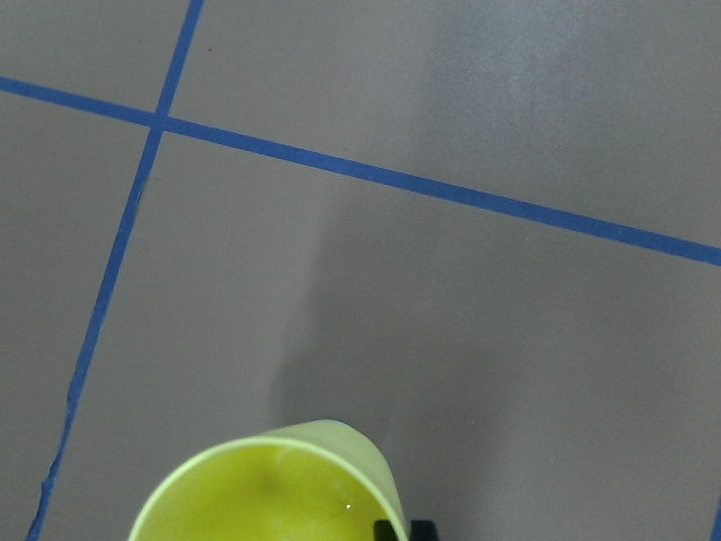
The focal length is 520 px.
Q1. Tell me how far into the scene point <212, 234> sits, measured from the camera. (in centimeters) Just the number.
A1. 35.1

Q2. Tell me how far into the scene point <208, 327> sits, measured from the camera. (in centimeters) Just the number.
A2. 34.5

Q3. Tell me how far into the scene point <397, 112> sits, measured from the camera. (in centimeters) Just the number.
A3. 34.0

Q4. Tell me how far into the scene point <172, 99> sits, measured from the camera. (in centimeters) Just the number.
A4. 36.4

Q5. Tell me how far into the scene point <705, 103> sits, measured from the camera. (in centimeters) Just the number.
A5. 31.3

